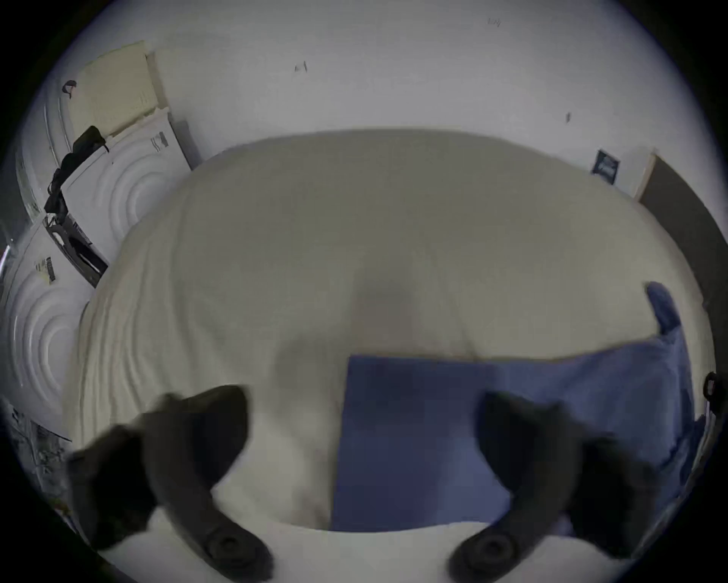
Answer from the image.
the spot at (416, 340) distance from lens:
0.148 m
depth reading for the spot at (550, 304):
0.150 m
estimated depth of the spot at (455, 320):
0.154 m
more distant: the spot at (200, 217) or the spot at (441, 433):
the spot at (200, 217)
the spot at (444, 338) distance from viewpoint:
0.147 m
range to the spot at (272, 433):
0.117 m
distance the spot at (455, 320) to the spot at (441, 433):
0.083 m
